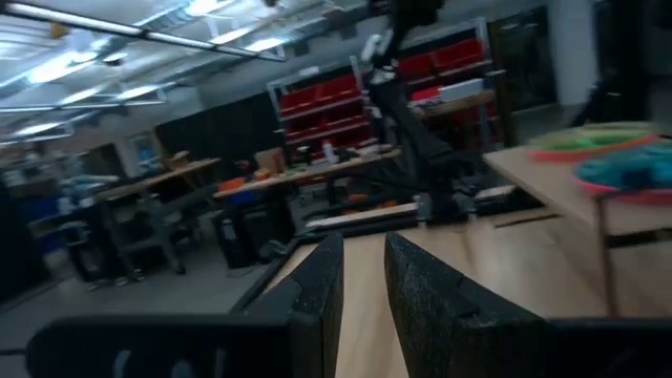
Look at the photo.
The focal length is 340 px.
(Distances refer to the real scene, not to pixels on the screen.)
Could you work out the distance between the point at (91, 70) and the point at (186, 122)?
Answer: Straight-line distance, the point at (91, 70) to the point at (186, 122): 1.72 m.
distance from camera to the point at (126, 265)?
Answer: The depth of the point at (126, 265) is 3.61 m.
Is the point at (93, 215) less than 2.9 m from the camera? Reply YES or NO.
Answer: NO.
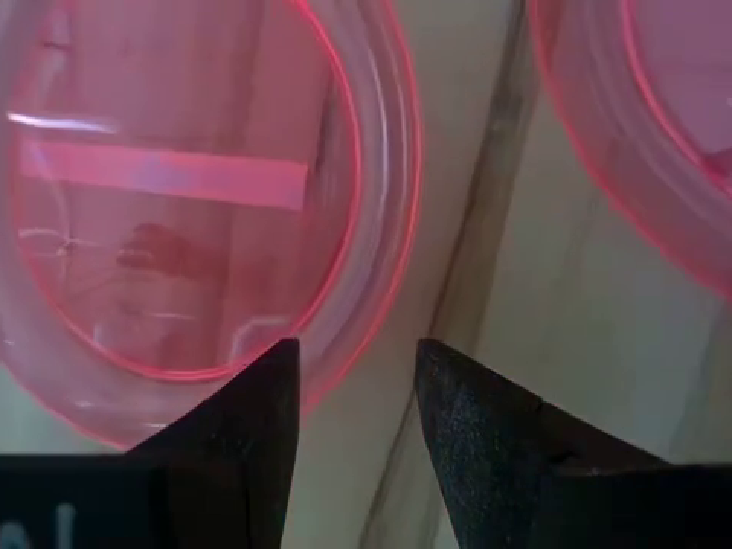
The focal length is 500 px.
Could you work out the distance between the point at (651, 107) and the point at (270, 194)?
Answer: Straight-line distance, the point at (651, 107) to the point at (270, 194): 0.09 m.
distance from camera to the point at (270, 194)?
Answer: The depth of the point at (270, 194) is 0.13 m.
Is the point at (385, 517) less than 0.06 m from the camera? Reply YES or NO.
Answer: NO.
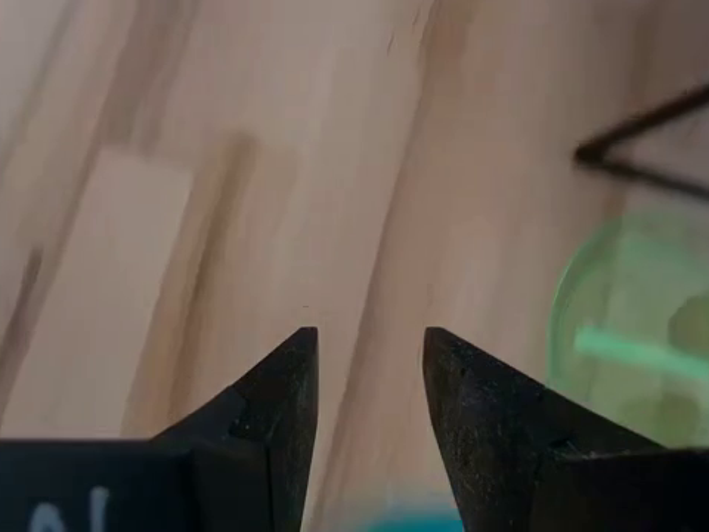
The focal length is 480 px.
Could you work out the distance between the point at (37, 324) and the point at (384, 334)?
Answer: Straight-line distance, the point at (37, 324) to the point at (384, 334): 0.15 m.
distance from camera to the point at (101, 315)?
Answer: The depth of the point at (101, 315) is 0.20 m.
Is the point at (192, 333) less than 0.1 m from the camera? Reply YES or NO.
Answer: NO.
